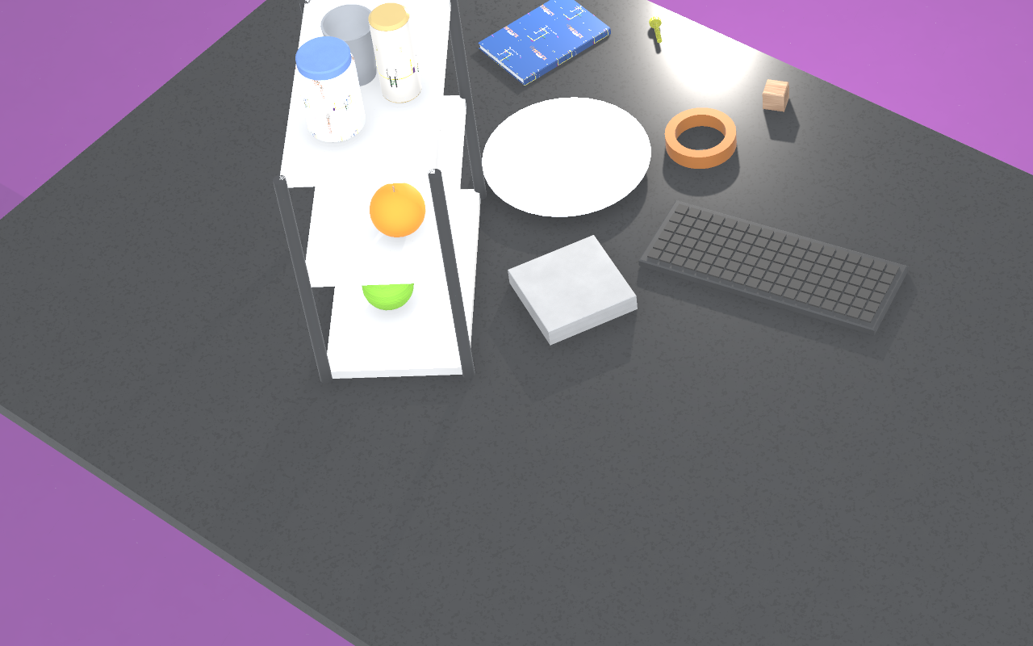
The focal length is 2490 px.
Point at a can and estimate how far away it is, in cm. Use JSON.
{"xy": [395, 52], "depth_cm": 318.7}
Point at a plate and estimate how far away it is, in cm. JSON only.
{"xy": [566, 157], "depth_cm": 371.9}
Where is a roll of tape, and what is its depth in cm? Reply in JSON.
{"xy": [705, 155], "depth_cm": 366.5}
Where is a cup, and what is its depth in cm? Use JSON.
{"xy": [355, 35], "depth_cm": 328.9}
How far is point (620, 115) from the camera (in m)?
3.747
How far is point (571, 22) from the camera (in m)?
3.907
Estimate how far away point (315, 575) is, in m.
3.253
